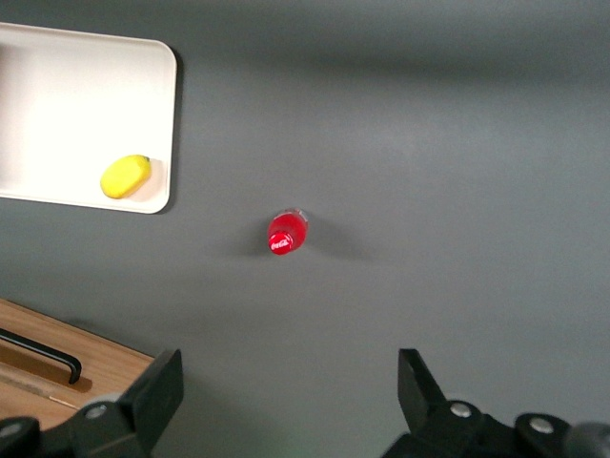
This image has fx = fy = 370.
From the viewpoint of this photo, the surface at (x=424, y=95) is 57.0 cm away.
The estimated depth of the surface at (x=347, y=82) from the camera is 56.9 cm.
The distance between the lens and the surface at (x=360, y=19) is 55.7 cm.
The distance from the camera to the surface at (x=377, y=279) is 61.0 cm.
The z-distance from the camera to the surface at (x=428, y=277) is 60.8 cm.
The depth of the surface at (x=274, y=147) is 58.3 cm.
